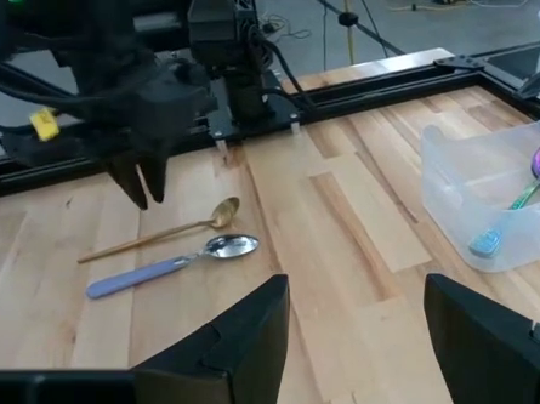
Question: If the teal handle near [483, 248] is handed over to where the lavender handle near [128, 279] sits, which way does it travel in the image, right or left?
Answer: Left

Question: If the image were wrongly displayed as its mirror image, which way would one look from the teal handle near [483, 248] to find the lavender handle near [128, 279], left or right?
Answer: Right

